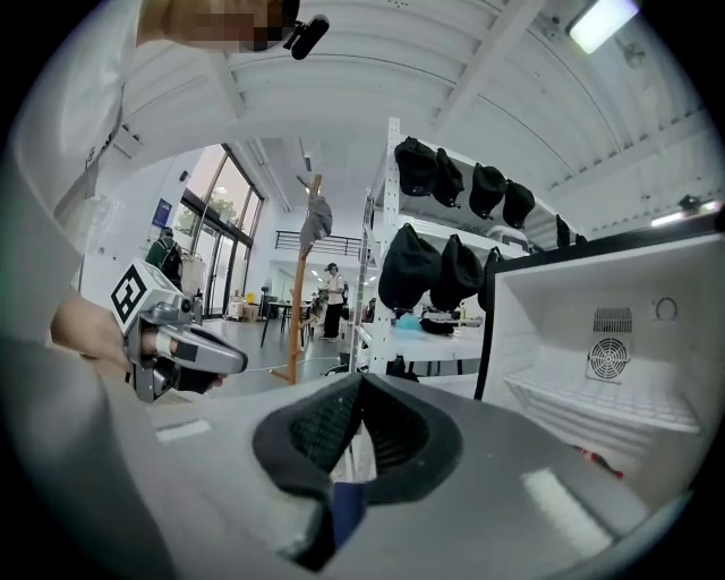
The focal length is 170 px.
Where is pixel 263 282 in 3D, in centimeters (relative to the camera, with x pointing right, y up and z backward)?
(-322.6, 24.3, -503.2)

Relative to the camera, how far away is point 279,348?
2548 millimetres

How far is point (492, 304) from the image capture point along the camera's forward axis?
279mm

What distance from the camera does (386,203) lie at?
53.9 centimetres

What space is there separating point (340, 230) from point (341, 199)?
3.626ft

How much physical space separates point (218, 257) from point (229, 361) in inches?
204.00

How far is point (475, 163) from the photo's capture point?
0.628 m

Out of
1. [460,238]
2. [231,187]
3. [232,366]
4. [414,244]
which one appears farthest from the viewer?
[231,187]

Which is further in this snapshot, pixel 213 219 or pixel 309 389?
pixel 213 219

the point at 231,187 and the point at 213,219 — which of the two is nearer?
the point at 213,219

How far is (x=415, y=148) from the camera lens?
0.474m

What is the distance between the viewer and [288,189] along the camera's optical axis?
5.070 meters

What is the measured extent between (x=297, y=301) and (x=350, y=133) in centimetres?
450.5

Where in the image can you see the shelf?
[600, 402]

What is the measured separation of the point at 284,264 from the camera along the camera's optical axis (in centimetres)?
533.0

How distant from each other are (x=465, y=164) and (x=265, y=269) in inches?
228.49

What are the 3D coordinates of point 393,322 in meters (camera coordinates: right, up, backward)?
(0.174, -0.190, -0.994)

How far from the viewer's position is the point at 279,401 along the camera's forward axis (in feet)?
0.215
